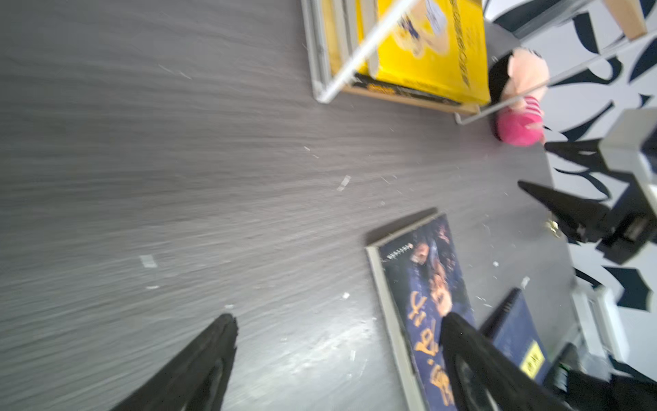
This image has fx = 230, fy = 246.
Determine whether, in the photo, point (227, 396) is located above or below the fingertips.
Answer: Below.
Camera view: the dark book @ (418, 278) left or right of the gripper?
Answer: right
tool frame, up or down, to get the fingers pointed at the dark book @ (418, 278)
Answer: down
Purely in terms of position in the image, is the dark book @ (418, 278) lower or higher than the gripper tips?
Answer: Higher.
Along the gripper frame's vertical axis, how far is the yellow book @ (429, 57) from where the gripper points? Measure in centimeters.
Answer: up by 10.2
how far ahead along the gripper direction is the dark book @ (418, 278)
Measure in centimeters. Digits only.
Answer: 14.8
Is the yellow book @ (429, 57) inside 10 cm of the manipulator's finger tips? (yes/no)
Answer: No.
